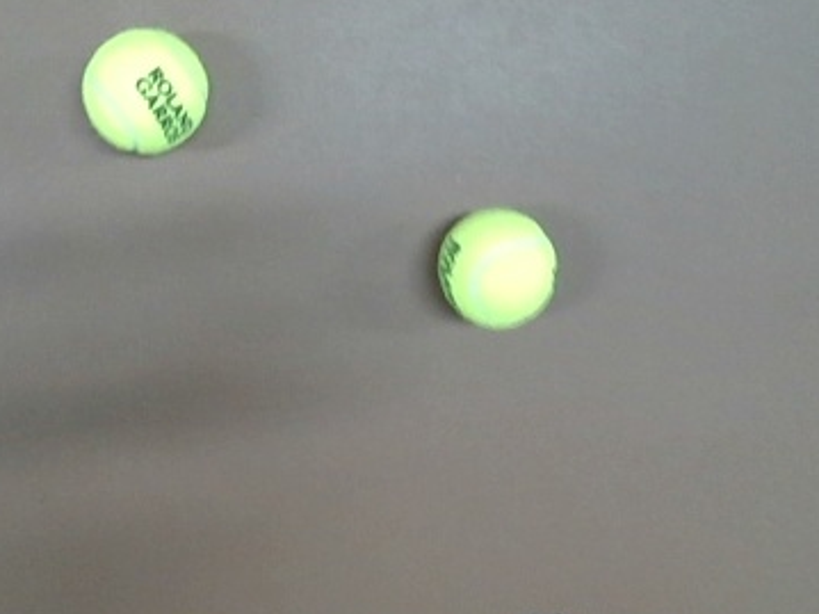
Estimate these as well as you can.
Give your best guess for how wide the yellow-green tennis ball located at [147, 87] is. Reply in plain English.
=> The yellow-green tennis ball located at [147, 87] has a width of 6.7 cm.
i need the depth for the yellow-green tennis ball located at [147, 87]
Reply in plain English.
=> From the viewpoint of this photo, the yellow-green tennis ball located at [147, 87] is 47.2 cm away.
